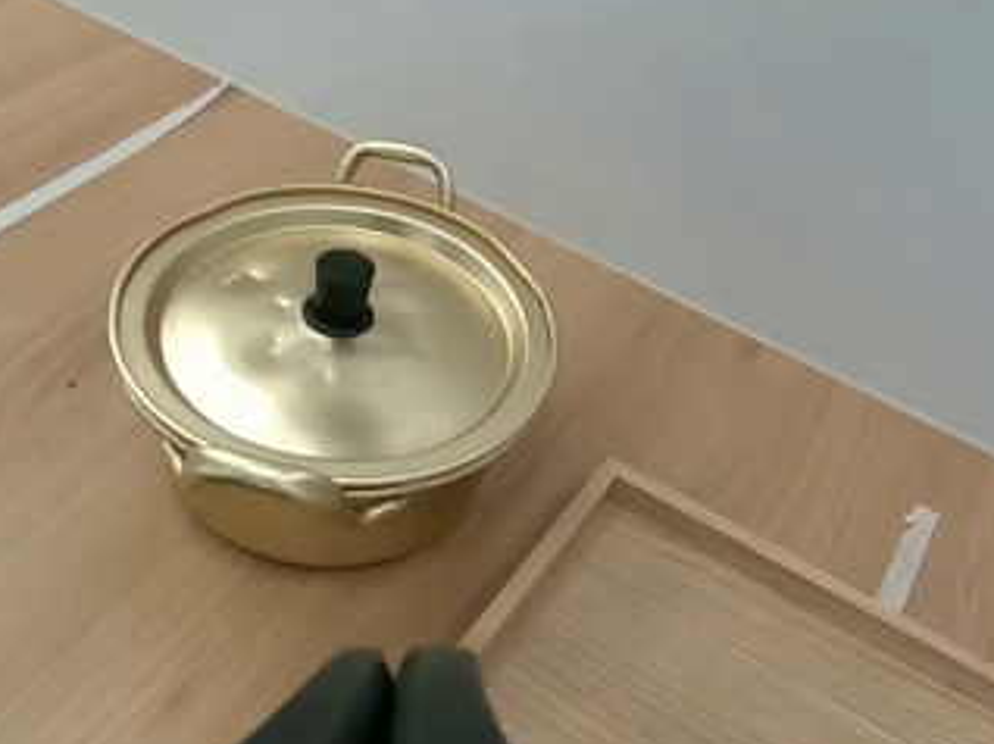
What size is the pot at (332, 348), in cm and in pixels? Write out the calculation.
Actual size ≈ 16.6 cm
Edge pixels: (254, 193), (440, 537)
Size in pixels = √((440 - 254)² + (537 - 193)²) = 391 px
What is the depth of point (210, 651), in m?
0.43
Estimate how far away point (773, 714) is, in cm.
44.8
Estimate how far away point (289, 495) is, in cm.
39.5
